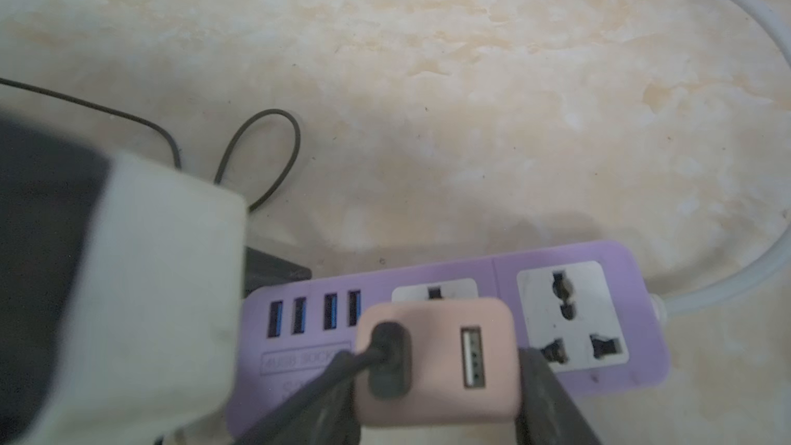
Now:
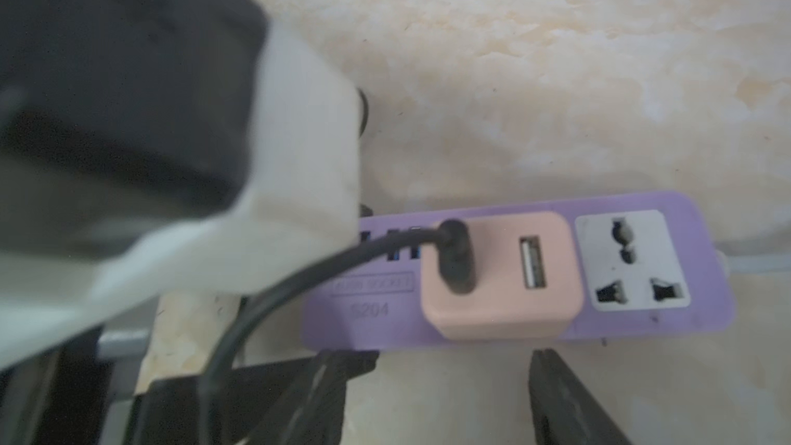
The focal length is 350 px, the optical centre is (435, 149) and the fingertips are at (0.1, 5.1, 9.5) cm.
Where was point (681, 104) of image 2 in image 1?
[596, 112]
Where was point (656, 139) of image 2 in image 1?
[576, 146]
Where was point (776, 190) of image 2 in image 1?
[679, 185]
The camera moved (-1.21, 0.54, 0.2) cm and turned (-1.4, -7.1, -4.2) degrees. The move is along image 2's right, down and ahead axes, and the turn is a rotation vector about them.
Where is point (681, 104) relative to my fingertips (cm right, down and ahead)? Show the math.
Same point in image 1: (596, 112)
Lens distortion: small
With the camera's turn undone = (596, 112) rotated by (1.4, 7.1, 4.2) degrees = (655, 115)
Disparity in x = 655 - 681 = -26 px
Pixels from centre = 655 - 435 = 220 px
Depth = (focal length * move right - pixels from centre * move ahead) / disparity = (350 * (-1.21) - 220 * 0.2) / (-26) = (-423.5 - 44) / (-26) = -467.5 / (-26) = 18.0 cm
Right of the camera: about 12.7 cm
Down from the camera: about -2.1 cm
From the fingertips = (right, down, depth) - fingertips = (12.7, -2.1, 18.0) - (0.1, 5.1, 9.5) = (12.6, -7.2, 8.5) cm
Between the fingers? no
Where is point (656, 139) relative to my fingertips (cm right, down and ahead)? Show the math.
Same point in image 1: (576, 146)
Lens distortion: small
With the camera's turn undone = (576, 146) rotated by (1.4, 7.1, 4.2) degrees = (629, 150)
Disparity in x = 629 - 656 = -27 px
Pixels from centre = 629 - 435 = 194 px
Depth = (focal length * move right - pixels from centre * move ahead) / disparity = (350 * (-1.21) - 194 * 0.2) / (-27) = (-423.5 - 38.8) / (-27) = -462.3 / (-27) = 17.1 cm
Right of the camera = (x - centre x) * depth / focal length = (656 - 435) * 17.1 / 350 = 10.8 cm
Down from the camera = (y - centre y) * depth / focal length = (139 - 149) * 17.1 / 350 = -0.5 cm
From the fingertips = (right, down, depth) - fingertips = (10.8, -0.5, 17.1) - (0.1, 5.1, 9.5) = (10.7, -5.6, 7.6) cm
Between the fingers? no
